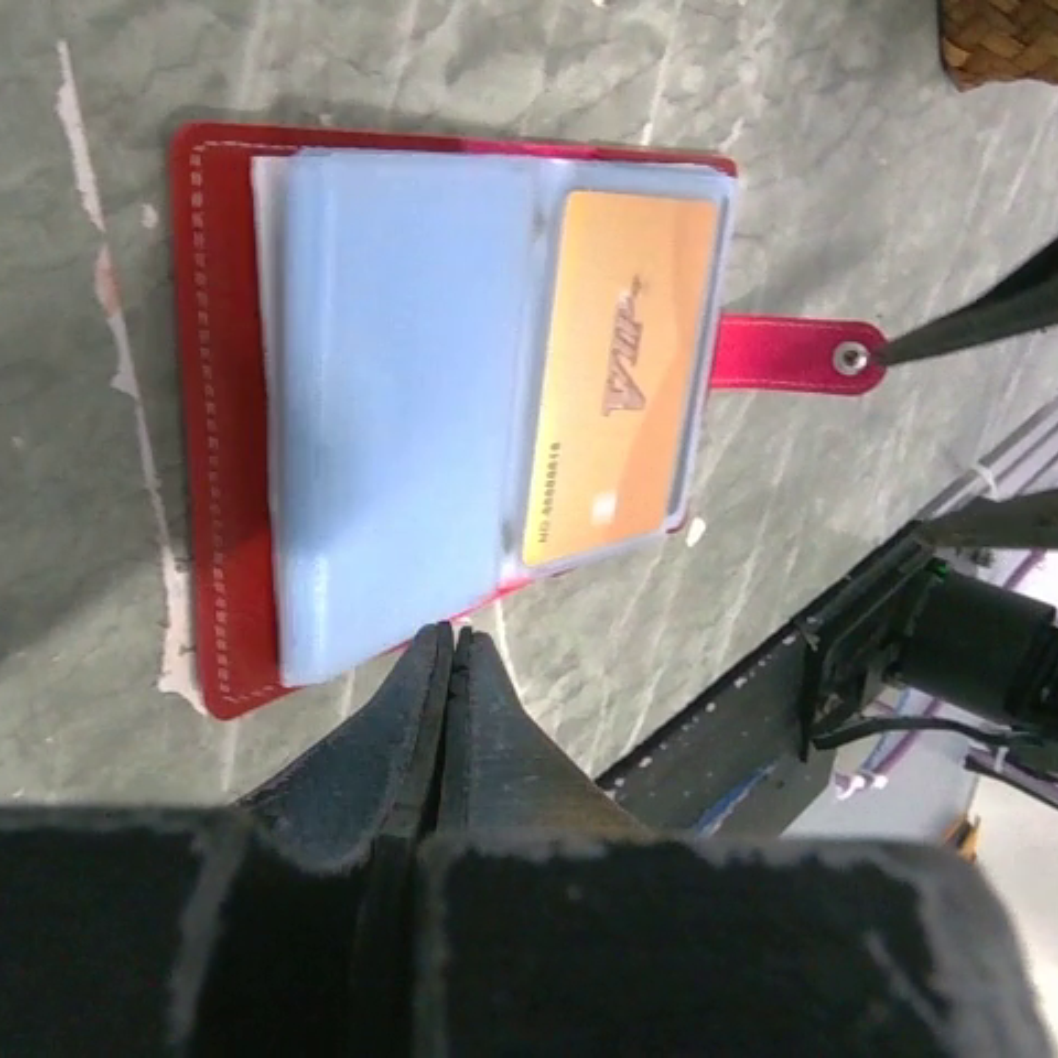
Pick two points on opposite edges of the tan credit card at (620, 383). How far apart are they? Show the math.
Actual size ≈ 8.5 cm
Edges: (601, 545), (644, 195)
Apparent size = √((644 - 601)² + (545 - 195)²) = 353 px
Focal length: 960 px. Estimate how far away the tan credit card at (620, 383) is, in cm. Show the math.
Distance from the camera = focal length × actual size / apparent size = 960 × 8.5 / 353 = 23.1 cm
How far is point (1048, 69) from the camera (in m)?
0.303
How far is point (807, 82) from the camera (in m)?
0.267
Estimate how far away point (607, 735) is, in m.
0.307
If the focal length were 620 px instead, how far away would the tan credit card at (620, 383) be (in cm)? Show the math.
Distance from the camera = focal length × actual size / apparent size = 620 × 8.5 / 353 = 14.9 cm
